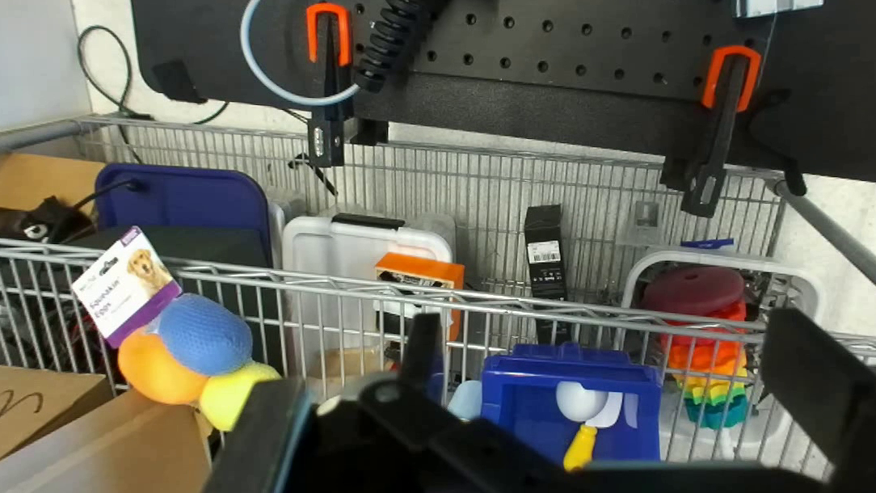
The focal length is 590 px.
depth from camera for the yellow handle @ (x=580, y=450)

0.537 metres

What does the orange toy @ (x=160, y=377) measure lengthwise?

0.082 metres

